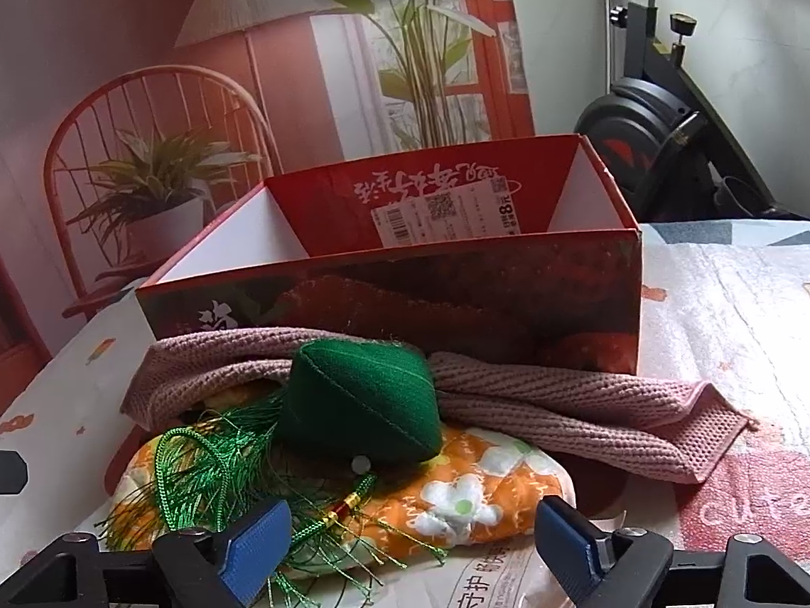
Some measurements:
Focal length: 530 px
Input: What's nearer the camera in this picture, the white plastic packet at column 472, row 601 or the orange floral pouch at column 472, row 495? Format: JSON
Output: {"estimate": "white plastic packet"}
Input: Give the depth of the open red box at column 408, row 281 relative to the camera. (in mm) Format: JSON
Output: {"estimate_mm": 275}
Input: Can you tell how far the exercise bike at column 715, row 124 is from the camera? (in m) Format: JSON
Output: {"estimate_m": 0.799}
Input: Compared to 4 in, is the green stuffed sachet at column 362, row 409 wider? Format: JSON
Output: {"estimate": false}
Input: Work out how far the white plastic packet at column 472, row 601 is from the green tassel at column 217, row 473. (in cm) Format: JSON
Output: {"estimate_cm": 12.2}
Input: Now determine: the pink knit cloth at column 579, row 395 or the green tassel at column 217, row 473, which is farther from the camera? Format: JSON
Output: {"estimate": "pink knit cloth"}
